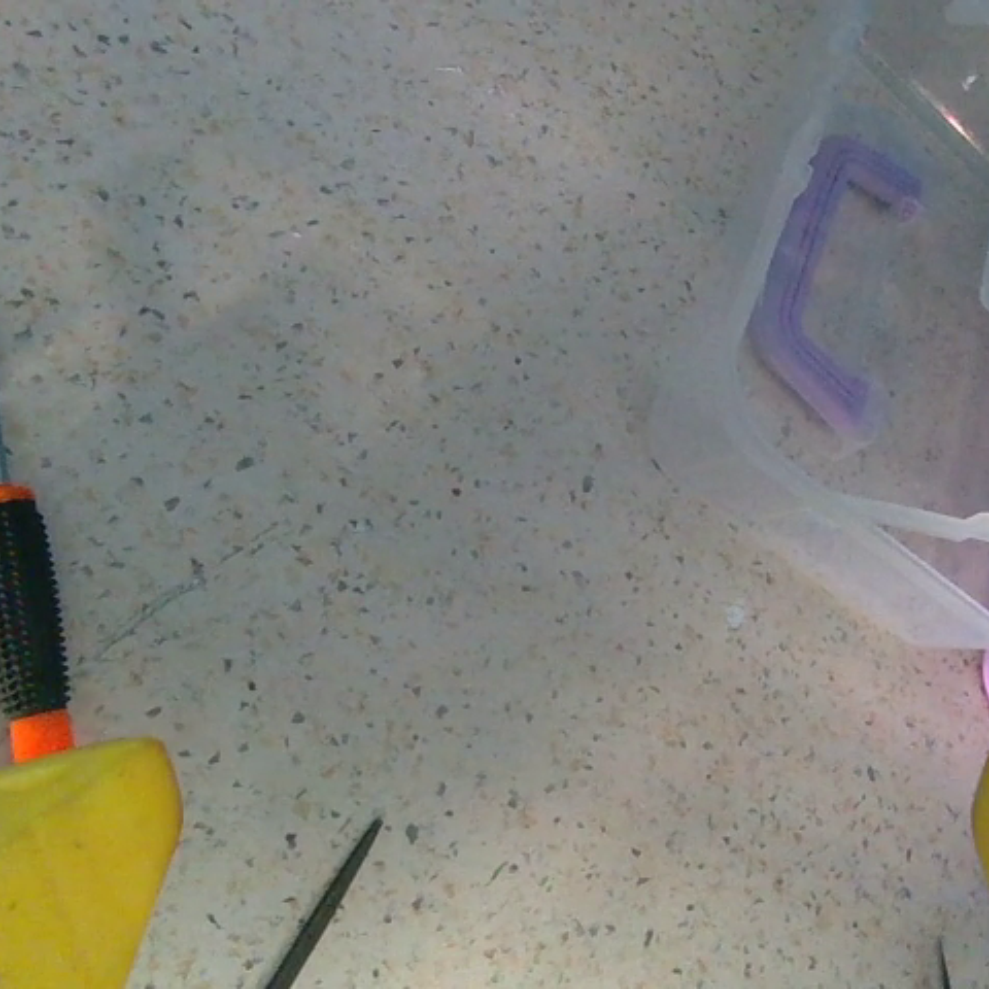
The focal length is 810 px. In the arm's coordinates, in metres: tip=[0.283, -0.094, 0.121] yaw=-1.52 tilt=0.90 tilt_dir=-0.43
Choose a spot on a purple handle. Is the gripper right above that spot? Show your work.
Purple handle: at (788, 279)
Spot straight below the gripper: (334, 760)
Error right in the image ≈ 0.146 m
Error up in the image ≈ 0.166 m
Image right, in the arm's axes = (cos(yaw), sin(yaw)) = (cos(-1.52), sin(-1.52)) = (0.051, -0.999)
Image up, in the arm's axes = (-sin(yaw), cos(yaw)) = (0.999, 0.051)
Move = error right × image right + error up × image up = 0.146 × (0.051, -0.999) + 0.166 × (0.999, 0.051) = (0.173, -0.137) m
New position = tip + move = (0.283, -0.094) + (0.173, -0.137) = (0.456, -0.231) m
Length of the move = √(0.173² + (-0.137)²) = 0.221 m
Lined up (within 0.02 m)? 0.221 ≥ 0.02, so no
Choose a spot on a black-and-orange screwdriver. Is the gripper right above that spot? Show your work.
Black-and-orange screwdriver: at (17, 608)
Spot straight below the gripper: (334, 760)
Error right in the image ≈ -0.067 m
Error up in the image ≈ 0.028 m
Image right, in the arm's axes = (cos(yaw), sin(yaw)) = (cos(-1.52), sin(-1.52)) = (0.051, -0.999)
Image up, in the arm's axes = (-sin(yaw), cos(yaw)) = (0.999, 0.051)
Move = error right × image right + error up × image up = -0.067 × (0.051, -0.999) + 0.028 × (0.999, 0.051) = (0.025, 0.068) m
New position = tip + move = (0.283, -0.094) + (0.025, 0.068) = (0.308, -0.026) m
Length of the move = √(0.025² + 0.068²) = 0.072 m
Lined up (within 0.02 m)? 0.072 ≥ 0.02, so no
